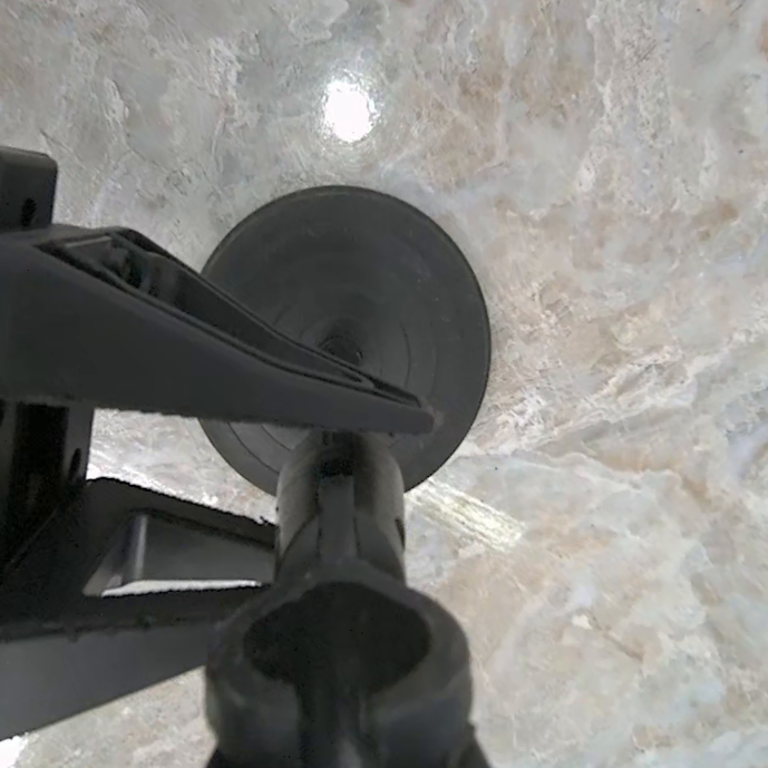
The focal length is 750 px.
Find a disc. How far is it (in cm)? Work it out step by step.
Location: (340, 264)
Edges: (274, 200), (477, 413)
Apparent size = √((477 − 274)² + (413 − 200)²) = 294 px
True size ≈ 10.7 cm
Distance = focal length × true size / apparent size = 750 × 10.7 / 294 = 27.3 cm
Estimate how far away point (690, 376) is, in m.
0.293
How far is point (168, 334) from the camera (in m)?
0.120
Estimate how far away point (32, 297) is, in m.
0.111
